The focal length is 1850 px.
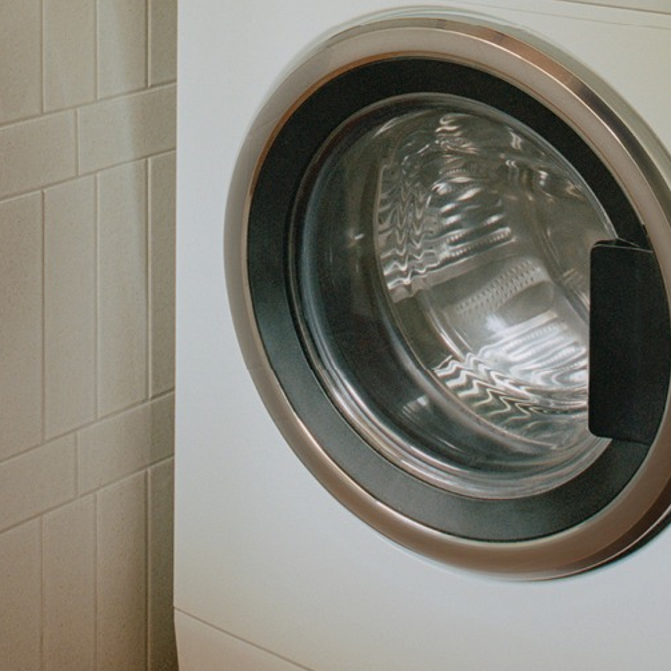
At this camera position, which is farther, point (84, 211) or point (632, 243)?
point (84, 211)

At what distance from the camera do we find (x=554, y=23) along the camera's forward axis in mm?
1542

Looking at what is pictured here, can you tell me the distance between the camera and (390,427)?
1.79 meters

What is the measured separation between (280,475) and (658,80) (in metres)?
0.60

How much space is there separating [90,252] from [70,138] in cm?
12

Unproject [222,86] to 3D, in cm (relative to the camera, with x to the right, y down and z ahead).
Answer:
(-11, -24, 180)

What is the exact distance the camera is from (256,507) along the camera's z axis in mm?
1900

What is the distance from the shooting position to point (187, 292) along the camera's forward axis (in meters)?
1.90

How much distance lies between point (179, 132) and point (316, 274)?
205 millimetres

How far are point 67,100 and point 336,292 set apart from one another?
0.33 metres

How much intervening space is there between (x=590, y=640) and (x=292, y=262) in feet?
1.49

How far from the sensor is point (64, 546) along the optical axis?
6.31 feet

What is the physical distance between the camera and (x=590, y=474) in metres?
1.61

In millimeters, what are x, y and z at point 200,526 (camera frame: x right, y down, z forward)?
(-141, 199, 1953)

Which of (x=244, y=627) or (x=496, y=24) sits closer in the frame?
(x=496, y=24)

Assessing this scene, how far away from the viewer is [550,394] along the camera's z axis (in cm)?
174

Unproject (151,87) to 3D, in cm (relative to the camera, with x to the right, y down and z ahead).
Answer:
(-19, -26, 191)

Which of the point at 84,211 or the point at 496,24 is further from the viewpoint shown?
the point at 84,211

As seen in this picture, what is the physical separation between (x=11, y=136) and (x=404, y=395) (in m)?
0.45

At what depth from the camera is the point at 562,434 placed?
1731 millimetres

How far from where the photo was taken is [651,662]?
64.6 inches
